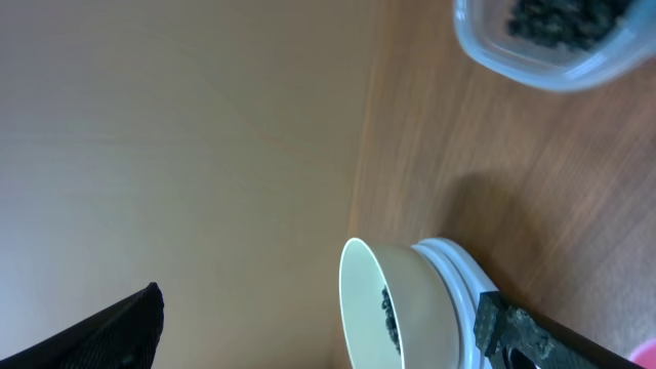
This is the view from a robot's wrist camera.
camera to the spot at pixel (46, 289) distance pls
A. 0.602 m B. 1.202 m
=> A
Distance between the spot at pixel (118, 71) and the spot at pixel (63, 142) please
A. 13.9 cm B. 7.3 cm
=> A
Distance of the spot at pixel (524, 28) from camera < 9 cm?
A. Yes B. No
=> B
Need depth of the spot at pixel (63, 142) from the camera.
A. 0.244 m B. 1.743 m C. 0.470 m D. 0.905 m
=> C
